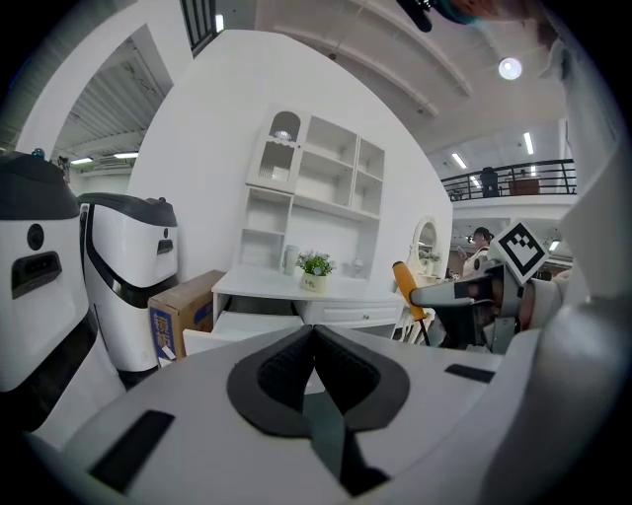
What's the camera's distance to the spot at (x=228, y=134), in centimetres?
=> 88.3cm.
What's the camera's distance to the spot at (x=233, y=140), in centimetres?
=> 90.2cm.
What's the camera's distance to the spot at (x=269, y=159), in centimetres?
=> 80.0cm.
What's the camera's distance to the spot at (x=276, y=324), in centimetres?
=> 58.4cm.
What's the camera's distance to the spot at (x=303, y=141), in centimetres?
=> 84.6cm.
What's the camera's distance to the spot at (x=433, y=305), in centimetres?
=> 14.9cm.
